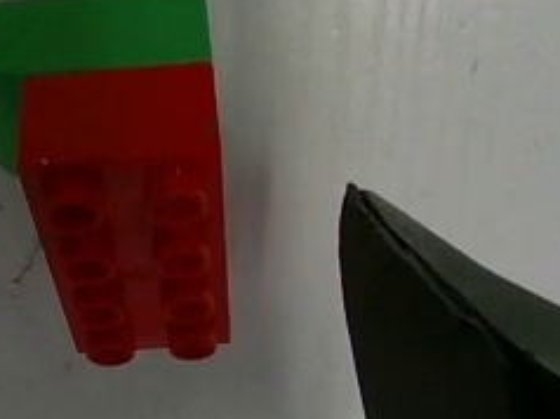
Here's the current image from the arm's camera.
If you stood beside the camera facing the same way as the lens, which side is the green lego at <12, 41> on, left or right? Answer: left
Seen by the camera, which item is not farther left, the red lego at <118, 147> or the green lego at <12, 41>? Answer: the red lego
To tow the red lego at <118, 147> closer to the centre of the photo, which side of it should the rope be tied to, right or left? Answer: right
